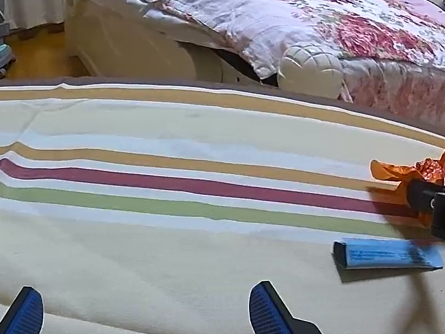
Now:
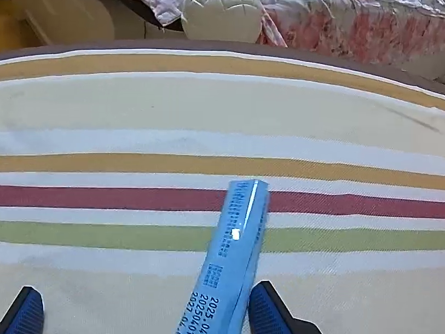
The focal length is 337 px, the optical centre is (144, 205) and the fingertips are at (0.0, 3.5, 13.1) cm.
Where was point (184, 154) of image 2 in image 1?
[335, 177]
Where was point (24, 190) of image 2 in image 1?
[237, 186]
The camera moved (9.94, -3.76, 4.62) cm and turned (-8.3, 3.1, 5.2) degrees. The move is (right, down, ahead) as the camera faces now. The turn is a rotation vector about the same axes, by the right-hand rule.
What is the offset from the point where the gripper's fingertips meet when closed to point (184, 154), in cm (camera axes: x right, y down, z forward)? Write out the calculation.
In image 1: (335, 177)
Lens distortion: too large to triangulate
Depth ≈ 16.2 cm
Right of the camera = (x − centre x) × depth / focal length = (184 − 144) × 16.2 / 337 = 1.9 cm
Down from the camera = (y − centre y) × depth / focal length = (154 − 205) × 16.2 / 337 = -2.5 cm
Offset = (right, down, depth) − fingertips = (1.9, -2.5, 16.2) − (0.0, 3.5, 13.1) = (1.9, -6.0, 3.1) cm
Between the fingers? no
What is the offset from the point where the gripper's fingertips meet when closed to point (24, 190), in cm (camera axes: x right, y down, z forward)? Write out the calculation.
In image 1: (237, 186)
Lens distortion: small
Without the rotation = (237, 186) rotated by (8.3, -3.1, -5.2) degrees = (215, 129)
Disparity in x = 215 − 24 = 191 px
Pixels from centre = 215 − 144 = 71 px
Depth = (focal length × move right − pixels from centre × move ahead) / disparity = (337 × 9.94 − 71 × 4.62) / 191 = (3349.78 − 328.02) / 191 = 3021.76 / 191 = 15.8 cm
Right of the camera ≈ -5.9 cm
Down from the camera ≈ -0.7 cm
Offset = (right, down, depth) − fingertips = (-5.9, -0.7, 15.8) − (0.0, 3.5, 13.1) = (-5.9, -4.2, 2.7) cm
Between the fingers? no
